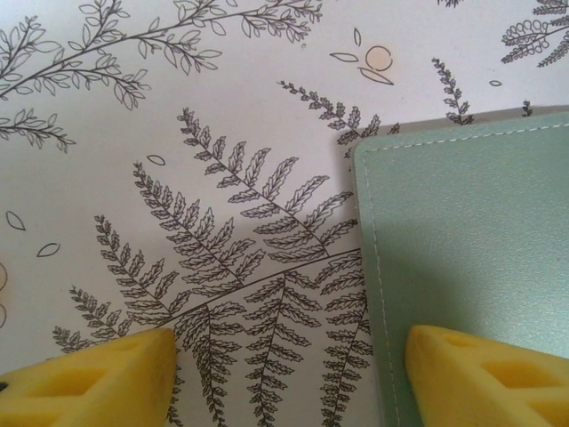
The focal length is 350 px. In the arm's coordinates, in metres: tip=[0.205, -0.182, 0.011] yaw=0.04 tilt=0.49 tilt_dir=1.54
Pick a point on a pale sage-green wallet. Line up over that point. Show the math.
Pale sage-green wallet: pixel (463, 206)
Spot straight below the gripper: (293, 339)
Gap right in the picture ≈ 0.044 m
Gap up in the picture ≈ 0.035 m
Picture right, in the arm's axes = (cos(yaw), sin(yaw)) = (cos(0.04), sin(0.04)) = (0.999, 0.040)
Picture up, in the arm's axes = (-sin(yaw), cos(yaw)) = (-0.040, 0.999)
Move = gap right · picture right + gap up · picture up = 0.044 · (0.999, 0.040) + 0.035 · (-0.040, 0.999) = (0.043, 0.037) m
New position = tip + move = (0.205, -0.182) + (0.043, 0.037) = (0.248, -0.145) m
Length of the move = √(0.043² + 0.037²) = 0.057 m
Lined up to begin with (within 0.02 m)? 0.057 ≥ 0.02, so no
